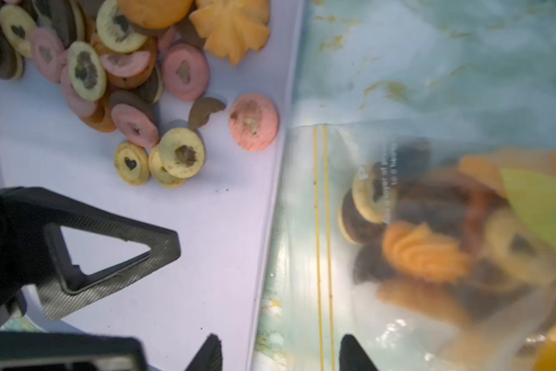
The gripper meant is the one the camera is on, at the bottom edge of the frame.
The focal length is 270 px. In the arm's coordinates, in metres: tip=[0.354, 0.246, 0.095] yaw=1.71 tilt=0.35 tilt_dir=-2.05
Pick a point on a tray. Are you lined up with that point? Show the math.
Tray: at (198, 298)
Where the gripper would land: (312, 247)
Error right in the image: about -0.090 m
Error up in the image: about -0.055 m
Image right, in the arm's axes = (cos(yaw), sin(yaw)) = (cos(1.71), sin(1.71)) = (-0.139, 0.990)
Image up, in the arm's axes = (-sin(yaw), cos(yaw)) = (-0.990, -0.139)
Move = error right * image right + error up * image up = -0.090 * (-0.139, 0.990) + (-0.055) * (-0.990, -0.139) = (0.067, -0.081) m
New position = tip + move = (0.354, 0.246) + (0.067, -0.081) = (0.421, 0.165) m
Length of the move = sqrt(0.067^2 + (-0.081)^2) = 0.105 m
Lined up (within 0.02 m)? 0.105 >= 0.02, so no
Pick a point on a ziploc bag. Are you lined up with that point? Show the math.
Ziploc bag: at (429, 258)
Where the gripper would land: (312, 247)
Error right in the image: about 0.060 m
Error up in the image: about 0.013 m (measured in the arm's xy plane; from this camera angle, the point appears below the landing spot)
Image right, in the arm's axes = (cos(yaw), sin(yaw)) = (cos(1.71), sin(1.71)) = (-0.139, 0.990)
Image up, in the arm's axes = (-sin(yaw), cos(yaw)) = (-0.990, -0.139)
Move = error right * image right + error up * image up = 0.060 * (-0.139, 0.990) + 0.013 * (-0.990, -0.139) = (-0.021, 0.058) m
New position = tip + move = (0.354, 0.246) + (-0.021, 0.058) = (0.333, 0.304) m
Length of the move = sqrt((-0.021)^2 + 0.058^2) = 0.062 m
Lined up (within 0.02 m)? 0.062 >= 0.02, so no
